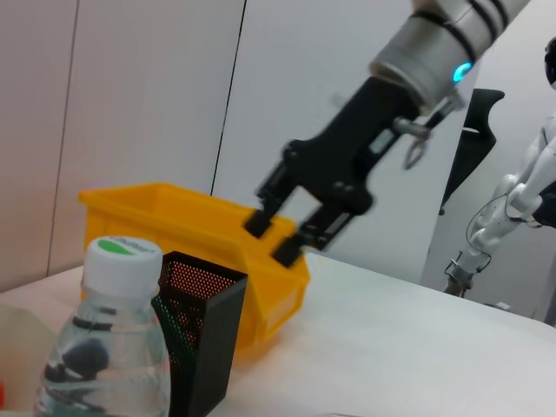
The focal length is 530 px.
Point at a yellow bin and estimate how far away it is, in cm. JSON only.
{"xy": [118, 213], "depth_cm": 51.0}
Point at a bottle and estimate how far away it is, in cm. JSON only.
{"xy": [107, 368], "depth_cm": 21.9}
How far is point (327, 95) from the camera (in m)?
0.89
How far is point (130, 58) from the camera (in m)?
0.65
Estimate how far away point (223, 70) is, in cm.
88.8
